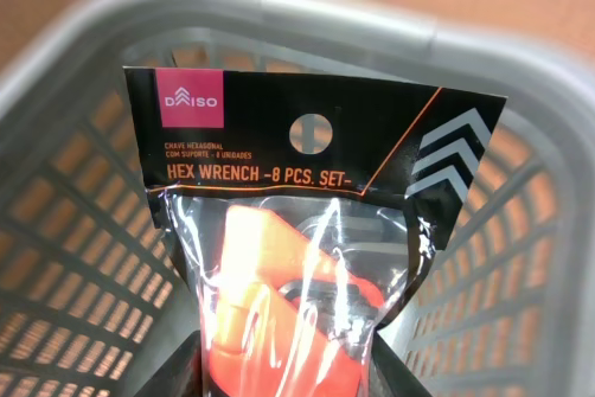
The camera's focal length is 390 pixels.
How far must you still advance to be level with the grey basket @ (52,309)? Answer: 13.3 centimeters.
do i go right to grab the grey basket? Answer: No.
